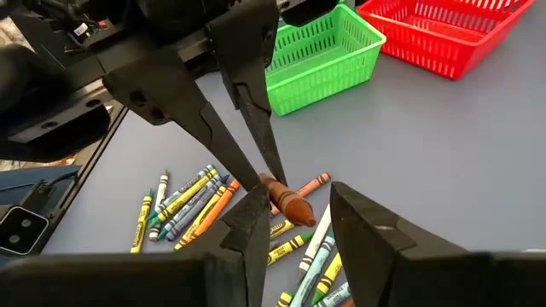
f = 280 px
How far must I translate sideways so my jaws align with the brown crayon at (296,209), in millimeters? 3 millimeters to the left
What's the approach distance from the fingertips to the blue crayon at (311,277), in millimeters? 78 millimeters
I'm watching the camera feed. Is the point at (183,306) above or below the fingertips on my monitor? below
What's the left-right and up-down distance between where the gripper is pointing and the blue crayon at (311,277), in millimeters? 20 millimeters to the right; 118 millimeters down
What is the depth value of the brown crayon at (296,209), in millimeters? 92 millimeters
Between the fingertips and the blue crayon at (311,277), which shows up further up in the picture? the fingertips
